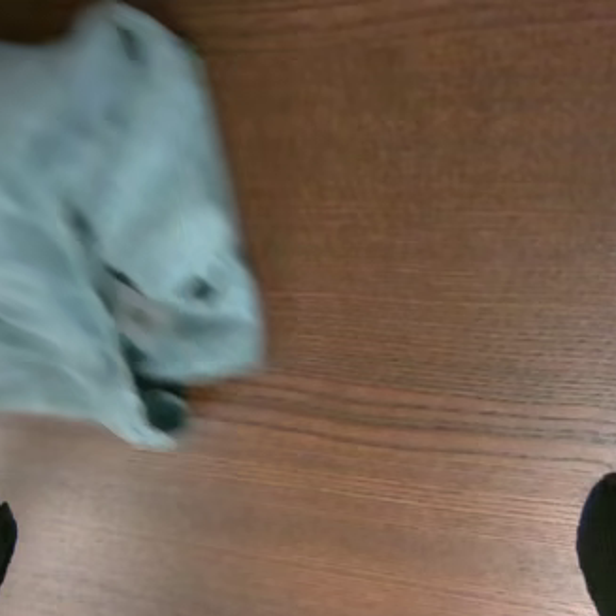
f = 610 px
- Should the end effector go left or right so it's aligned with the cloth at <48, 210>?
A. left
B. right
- A. left
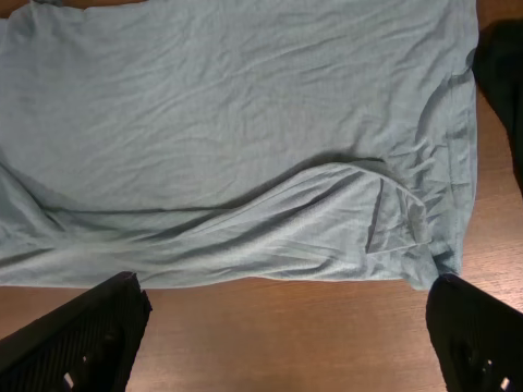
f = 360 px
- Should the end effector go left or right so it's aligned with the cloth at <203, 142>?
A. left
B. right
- A. left
